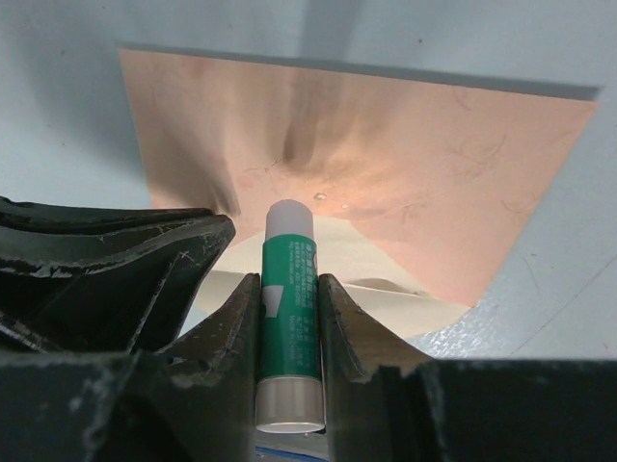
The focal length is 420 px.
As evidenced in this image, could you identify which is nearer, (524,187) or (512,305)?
(524,187)

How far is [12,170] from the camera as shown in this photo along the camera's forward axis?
181mm

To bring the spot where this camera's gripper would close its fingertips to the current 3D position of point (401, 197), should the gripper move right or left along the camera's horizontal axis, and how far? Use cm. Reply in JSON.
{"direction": "right", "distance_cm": 4.5}

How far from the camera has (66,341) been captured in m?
0.112

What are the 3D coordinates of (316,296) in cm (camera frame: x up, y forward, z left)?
(-2.2, 13.7, -0.3)

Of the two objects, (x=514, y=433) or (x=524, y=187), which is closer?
(x=514, y=433)

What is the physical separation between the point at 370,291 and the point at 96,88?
0.501 ft

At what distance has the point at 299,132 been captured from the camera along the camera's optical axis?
0.510ft

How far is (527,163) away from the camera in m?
0.156

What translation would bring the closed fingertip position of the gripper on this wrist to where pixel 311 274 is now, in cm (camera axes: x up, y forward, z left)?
(0.3, -1.0, -0.8)

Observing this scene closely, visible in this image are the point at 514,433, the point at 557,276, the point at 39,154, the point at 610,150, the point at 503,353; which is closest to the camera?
the point at 514,433

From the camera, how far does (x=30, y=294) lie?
9.5cm

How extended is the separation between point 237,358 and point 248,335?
1.6 centimetres

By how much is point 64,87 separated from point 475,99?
148 millimetres

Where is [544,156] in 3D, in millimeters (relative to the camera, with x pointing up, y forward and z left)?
(27, 154, -86)

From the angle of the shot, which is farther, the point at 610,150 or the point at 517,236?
the point at 517,236

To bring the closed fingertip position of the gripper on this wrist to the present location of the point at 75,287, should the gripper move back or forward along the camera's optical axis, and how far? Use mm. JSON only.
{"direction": "back", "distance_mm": 41}

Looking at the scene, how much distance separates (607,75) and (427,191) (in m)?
0.067

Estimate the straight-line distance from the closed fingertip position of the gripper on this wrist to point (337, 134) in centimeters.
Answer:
5.7

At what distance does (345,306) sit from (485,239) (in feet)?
0.337

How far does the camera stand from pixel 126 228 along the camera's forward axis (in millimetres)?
141

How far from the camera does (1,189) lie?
189 millimetres

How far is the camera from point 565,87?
0.447ft

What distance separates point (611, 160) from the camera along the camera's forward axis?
153mm

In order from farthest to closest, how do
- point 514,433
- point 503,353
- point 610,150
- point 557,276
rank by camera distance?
point 503,353, point 557,276, point 610,150, point 514,433

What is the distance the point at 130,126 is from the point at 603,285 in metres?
0.222

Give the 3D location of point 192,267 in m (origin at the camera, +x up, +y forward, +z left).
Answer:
(-0.015, 0.166, 0.047)
